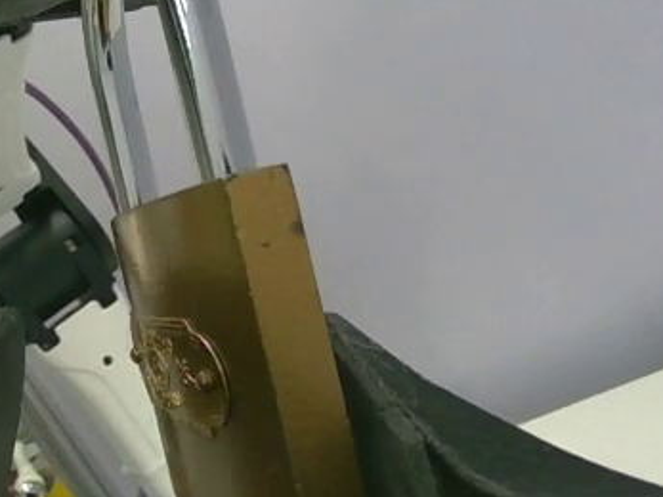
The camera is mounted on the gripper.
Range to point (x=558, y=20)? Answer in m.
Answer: 0.715 m, roughly.
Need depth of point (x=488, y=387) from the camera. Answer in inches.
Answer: I'd estimate 33.0 in.
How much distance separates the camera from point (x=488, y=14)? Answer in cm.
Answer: Its depth is about 71.4 cm.
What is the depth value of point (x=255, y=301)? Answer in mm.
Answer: Close to 101 mm.
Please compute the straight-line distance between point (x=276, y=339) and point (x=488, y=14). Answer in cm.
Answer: I get 65.9 cm.
